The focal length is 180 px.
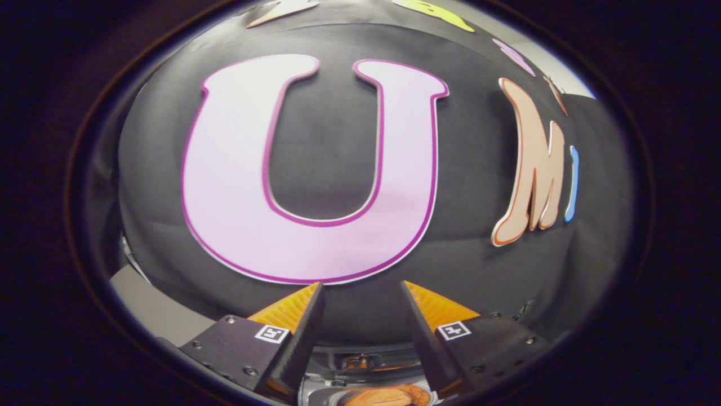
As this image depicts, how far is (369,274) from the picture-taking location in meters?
0.181

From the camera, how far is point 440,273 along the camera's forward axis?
203 mm

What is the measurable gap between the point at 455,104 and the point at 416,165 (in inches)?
4.55

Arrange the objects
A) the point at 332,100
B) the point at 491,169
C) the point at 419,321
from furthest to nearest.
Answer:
the point at 491,169 > the point at 332,100 > the point at 419,321

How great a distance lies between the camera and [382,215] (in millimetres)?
172

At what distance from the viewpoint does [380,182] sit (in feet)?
0.548

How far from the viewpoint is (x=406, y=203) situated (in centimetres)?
17.5

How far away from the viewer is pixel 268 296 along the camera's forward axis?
16.1 centimetres

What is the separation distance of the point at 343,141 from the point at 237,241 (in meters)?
0.145

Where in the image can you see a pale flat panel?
[152, 310]

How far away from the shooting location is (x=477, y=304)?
24.5cm

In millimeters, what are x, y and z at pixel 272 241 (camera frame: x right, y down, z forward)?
(-84, 33, 152)

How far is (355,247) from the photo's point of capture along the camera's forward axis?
0.171 metres

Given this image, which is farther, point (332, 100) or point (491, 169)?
point (491, 169)

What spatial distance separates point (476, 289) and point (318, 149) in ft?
1.019

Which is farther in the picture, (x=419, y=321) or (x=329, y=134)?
(x=329, y=134)

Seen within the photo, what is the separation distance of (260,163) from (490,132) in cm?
27.4

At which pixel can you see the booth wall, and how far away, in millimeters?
(332, 152), 155 millimeters

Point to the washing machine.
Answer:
(366, 363)

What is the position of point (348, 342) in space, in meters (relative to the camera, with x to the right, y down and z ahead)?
(-0.023, 0.217, 0.198)
